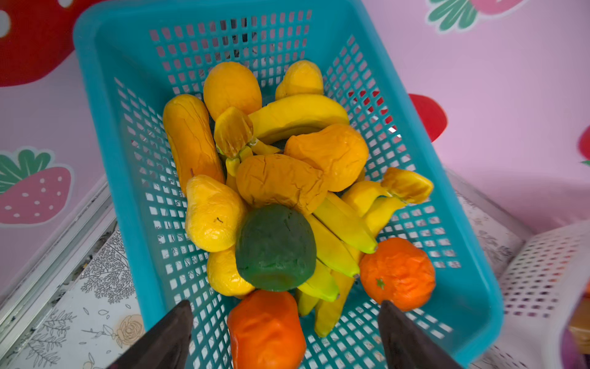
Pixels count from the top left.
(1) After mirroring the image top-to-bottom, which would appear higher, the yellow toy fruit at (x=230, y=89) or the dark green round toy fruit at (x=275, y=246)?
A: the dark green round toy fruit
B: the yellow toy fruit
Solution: A: the dark green round toy fruit
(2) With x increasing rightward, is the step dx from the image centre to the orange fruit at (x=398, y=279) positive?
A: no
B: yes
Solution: B: yes
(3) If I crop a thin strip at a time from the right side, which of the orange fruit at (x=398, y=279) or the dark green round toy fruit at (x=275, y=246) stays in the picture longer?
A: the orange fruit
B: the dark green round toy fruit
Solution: B: the dark green round toy fruit
